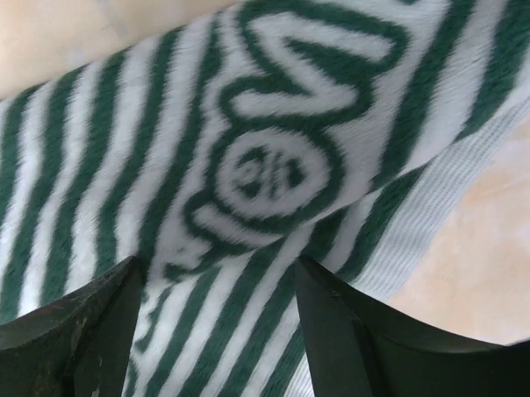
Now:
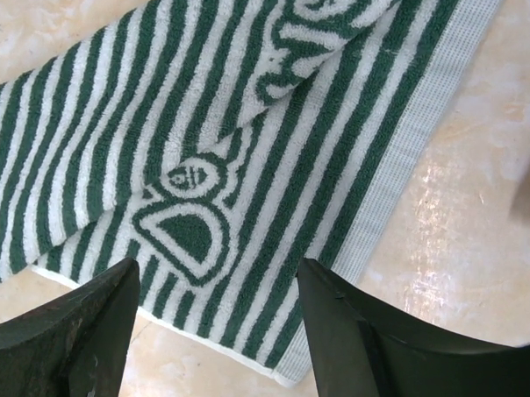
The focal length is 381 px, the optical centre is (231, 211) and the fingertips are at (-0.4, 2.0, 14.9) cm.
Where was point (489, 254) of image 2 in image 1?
[522, 334]
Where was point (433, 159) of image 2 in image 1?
[458, 228]
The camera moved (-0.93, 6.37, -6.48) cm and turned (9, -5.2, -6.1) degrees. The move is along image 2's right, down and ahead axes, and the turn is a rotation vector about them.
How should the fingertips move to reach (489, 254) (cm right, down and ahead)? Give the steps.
In image 1: (522, 334)
Lens distortion: small
Corrected for the turn = (522, 334) rotated by (-9, 5.2, 6.1) degrees = (586, 456)
Parallax in y = 456 - 254 = 202 px
Pixels from centre = 456 - 211 = 245 px
Depth = (focal length × move down - pixels from centre × move ahead) / parallax = (381 × 6.37 - 245 × (-6.48)) / 202 = (2426.97 - (-1587.6)) / 202 = 4014.57 / 202 = 19.9 cm
Right of the camera ≈ 13.7 cm
Down from the camera ≈ 2.3 cm
Offset = (right, down, depth) - fingertips = (13.7, 2.3, 19.9) - (-0.4, 2.0, 14.9) = (14.1, 0.3, 5.0) cm
Between the fingers? no
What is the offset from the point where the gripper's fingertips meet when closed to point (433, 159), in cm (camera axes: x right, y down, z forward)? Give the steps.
In image 1: (458, 228)
Lens distortion: small
Corrected for the turn = (458, 228) rotated by (-9, 5.2, 6.1) degrees = (508, 320)
Parallax in y = 320 - 159 = 161 px
Pixels from centre = 320 - 211 = 109 px
Depth = (focal length × move down - pixels from centre × move ahead) / parallax = (381 × 6.37 - 109 × (-6.48)) / 161 = (2426.97 - (-706.32)) / 161 = 3133.29 / 161 = 19.5 cm
Right of the camera ≈ 10.5 cm
Down from the camera ≈ -2.7 cm
Offset = (right, down, depth) - fingertips = (10.5, -2.7, 19.5) - (-0.4, 2.0, 14.9) = (10.9, -4.7, 4.6) cm
Between the fingers? no
